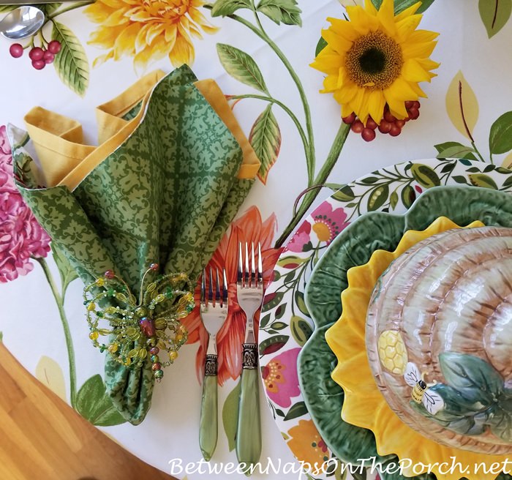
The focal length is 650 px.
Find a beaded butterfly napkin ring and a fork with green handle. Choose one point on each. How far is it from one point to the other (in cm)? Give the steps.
Beaded butterfly napkin ring: pixel (140, 317), depth ≈ 55.3 cm
Fork with green handle: pixel (249, 361), depth ≈ 58.7 cm
Gap in the image plane ≈ 10.3 cm
Depth gap = 58.7 - 55.3 = 3.4 cm
Distance = √(gap in the image plane² + depth gap²) = √(10.3² + 3.4²) = 10.8 cm
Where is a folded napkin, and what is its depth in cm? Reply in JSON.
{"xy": [138, 192], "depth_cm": 56.0}
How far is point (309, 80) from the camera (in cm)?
64.0
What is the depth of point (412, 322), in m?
0.476
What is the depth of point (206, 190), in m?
0.586
